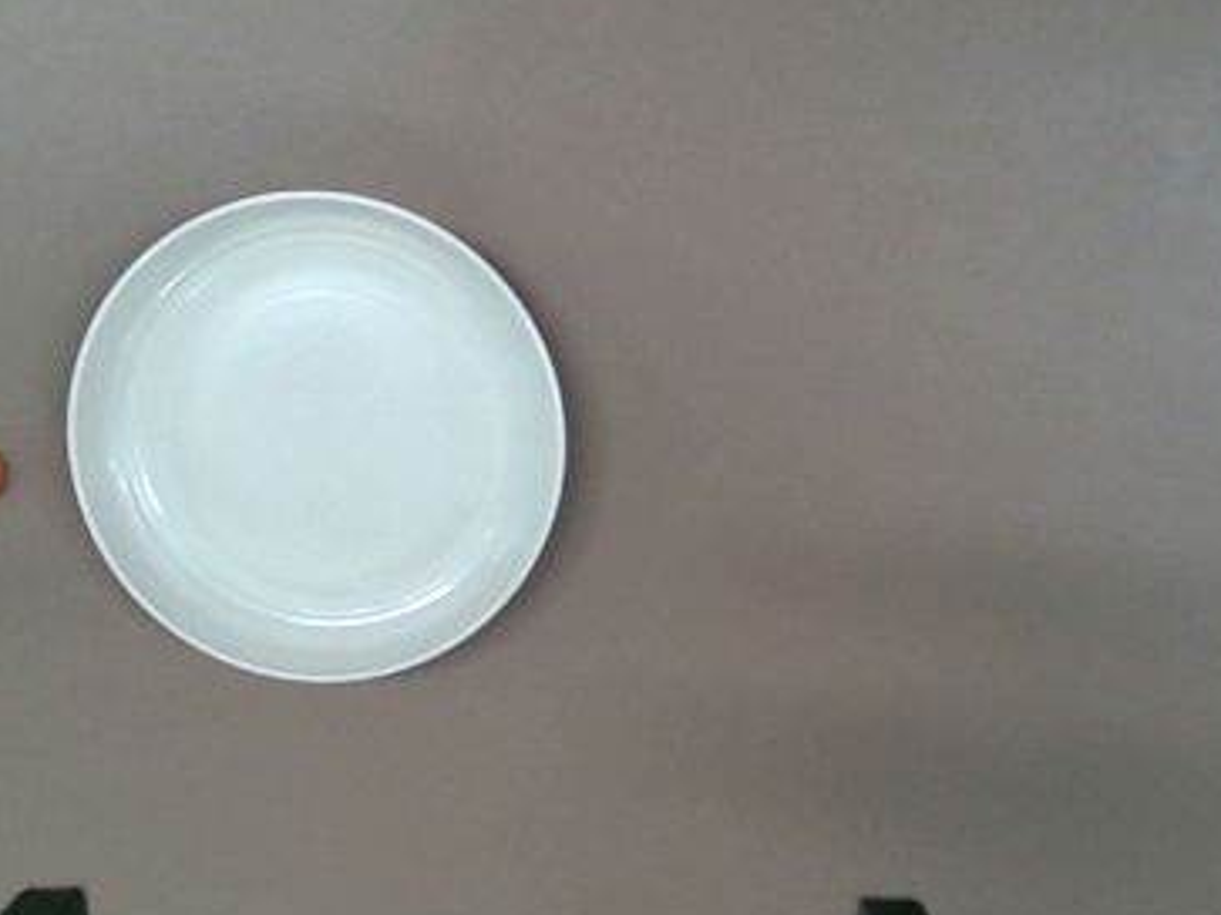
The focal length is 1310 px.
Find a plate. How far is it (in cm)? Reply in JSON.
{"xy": [317, 445], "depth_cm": 53.8}
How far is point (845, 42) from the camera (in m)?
0.512
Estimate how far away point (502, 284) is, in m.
0.504
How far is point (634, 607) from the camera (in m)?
0.554
